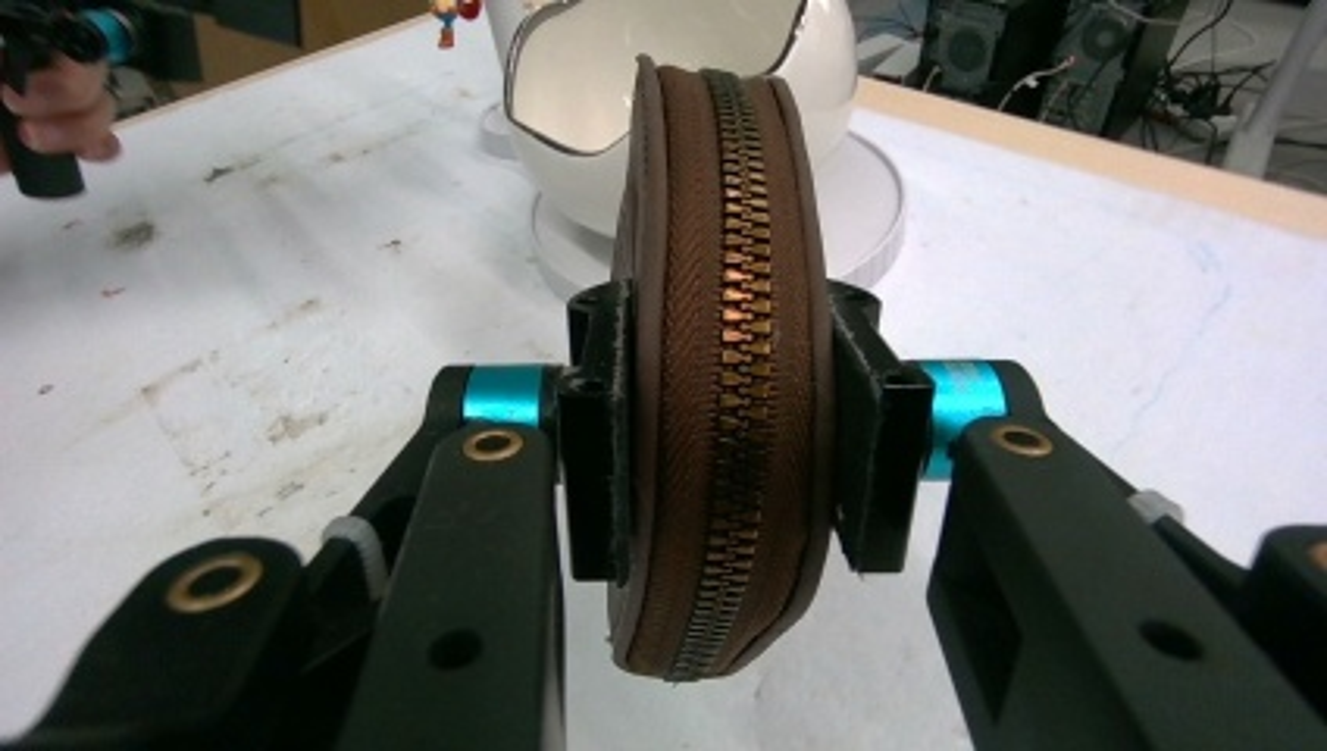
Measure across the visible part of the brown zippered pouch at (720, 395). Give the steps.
Physical size ≈ 9.8 cm
Edges: (718, 674), (724, 74)
Apparent size = √((724 − 718)² + (674 − 74)²) = 600 px
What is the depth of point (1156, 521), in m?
0.074
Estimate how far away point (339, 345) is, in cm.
27.9
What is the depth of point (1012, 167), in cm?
32.3
